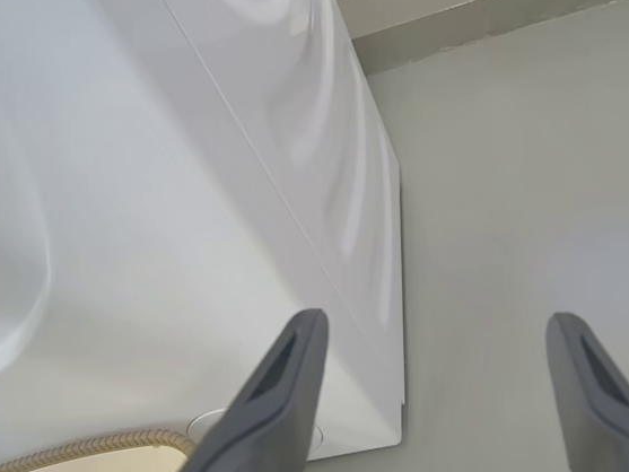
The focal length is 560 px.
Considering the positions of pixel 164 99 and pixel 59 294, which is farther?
pixel 59 294

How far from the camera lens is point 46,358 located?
38.4 cm

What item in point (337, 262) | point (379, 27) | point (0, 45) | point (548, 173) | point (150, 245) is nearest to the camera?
point (0, 45)

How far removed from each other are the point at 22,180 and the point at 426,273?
383 mm

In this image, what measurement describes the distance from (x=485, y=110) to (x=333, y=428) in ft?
1.668

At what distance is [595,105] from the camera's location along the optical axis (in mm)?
646

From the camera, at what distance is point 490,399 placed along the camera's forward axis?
0.434 m

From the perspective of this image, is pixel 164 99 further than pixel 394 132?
No

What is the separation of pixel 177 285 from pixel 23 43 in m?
0.139

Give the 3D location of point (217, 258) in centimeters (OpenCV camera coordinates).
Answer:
(-4.9, 1.2, 30.2)

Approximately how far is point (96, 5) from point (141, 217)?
0.337 feet

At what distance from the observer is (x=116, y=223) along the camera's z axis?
11.60 inches

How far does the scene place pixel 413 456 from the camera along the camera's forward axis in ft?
1.417

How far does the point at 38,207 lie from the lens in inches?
11.75

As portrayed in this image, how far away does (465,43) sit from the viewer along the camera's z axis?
0.866 m

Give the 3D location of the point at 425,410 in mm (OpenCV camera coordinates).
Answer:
(94, 148, 457)

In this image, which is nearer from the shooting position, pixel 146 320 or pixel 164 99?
pixel 164 99

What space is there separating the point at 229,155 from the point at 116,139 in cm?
5.1

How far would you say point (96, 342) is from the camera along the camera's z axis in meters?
0.367

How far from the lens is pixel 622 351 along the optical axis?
0.406 metres

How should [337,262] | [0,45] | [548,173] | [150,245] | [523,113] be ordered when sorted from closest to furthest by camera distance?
[0,45]
[150,245]
[337,262]
[548,173]
[523,113]

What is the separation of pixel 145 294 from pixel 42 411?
6.73 inches

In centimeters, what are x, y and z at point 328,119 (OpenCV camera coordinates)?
(1.3, -9.6, 45.7)
